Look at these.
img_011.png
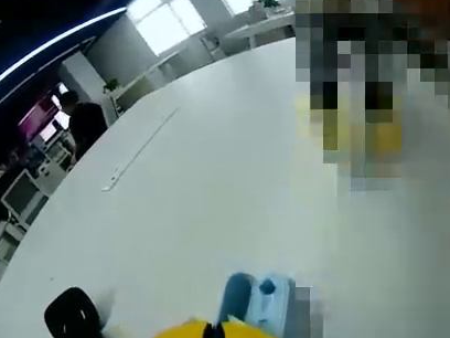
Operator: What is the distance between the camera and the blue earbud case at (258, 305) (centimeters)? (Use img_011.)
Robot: It's 10.1 cm away.
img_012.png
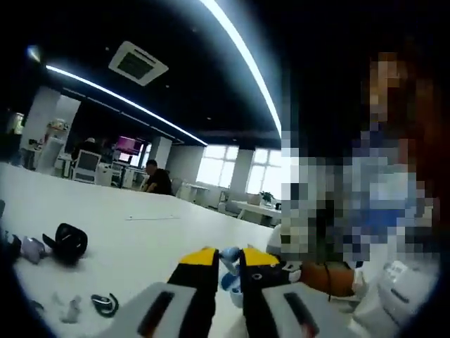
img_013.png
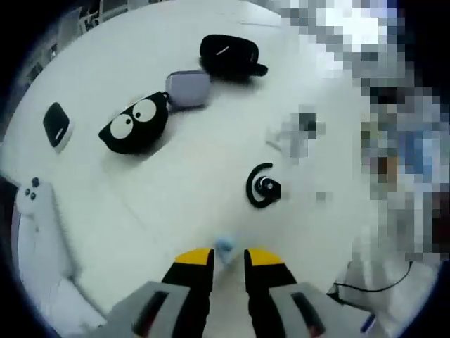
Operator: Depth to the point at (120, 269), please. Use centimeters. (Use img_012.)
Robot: 18.2 cm.
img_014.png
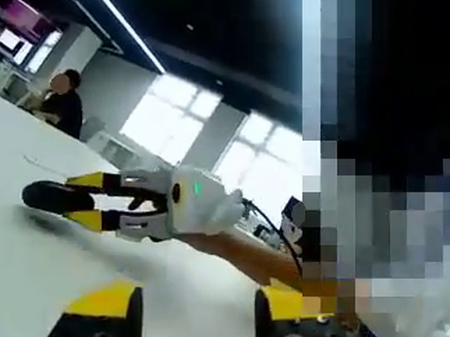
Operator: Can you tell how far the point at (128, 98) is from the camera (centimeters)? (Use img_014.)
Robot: The depth is 521.5 cm.
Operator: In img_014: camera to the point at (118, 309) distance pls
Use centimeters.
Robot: The point at (118, 309) sits about 8.7 cm away.
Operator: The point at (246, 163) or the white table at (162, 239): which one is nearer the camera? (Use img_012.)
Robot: That would be the white table at (162, 239).
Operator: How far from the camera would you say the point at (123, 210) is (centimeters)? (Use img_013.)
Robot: About 11.6 cm from the camera.
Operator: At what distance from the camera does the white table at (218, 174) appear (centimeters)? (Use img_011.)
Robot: The depth is 29.0 cm.
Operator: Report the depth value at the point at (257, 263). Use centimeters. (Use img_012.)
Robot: It's 8.3 cm away.
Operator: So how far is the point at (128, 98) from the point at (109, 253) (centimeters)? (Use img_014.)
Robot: Around 536.1 cm, point to point.
